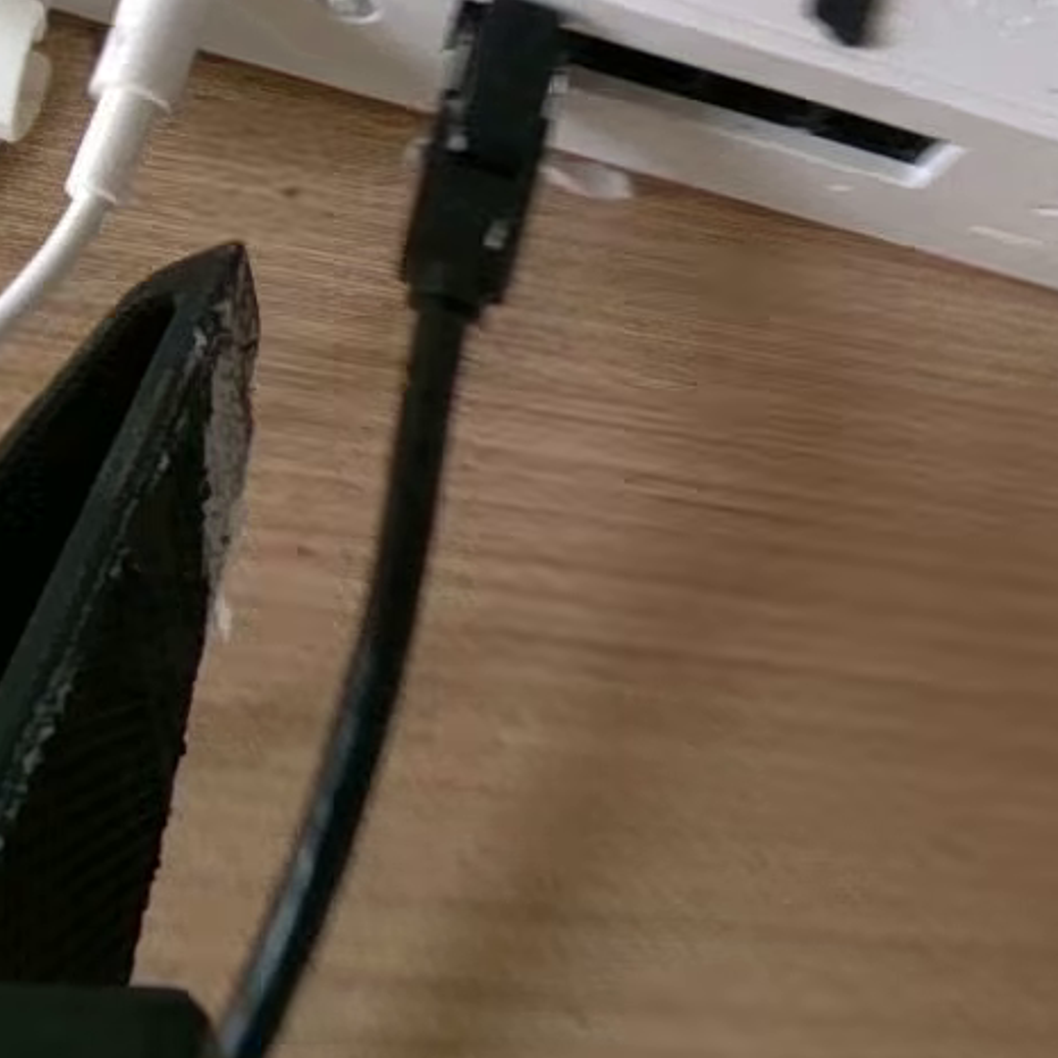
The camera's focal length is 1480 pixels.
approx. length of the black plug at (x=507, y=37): 0.029 metres
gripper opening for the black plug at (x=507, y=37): 0.011 metres
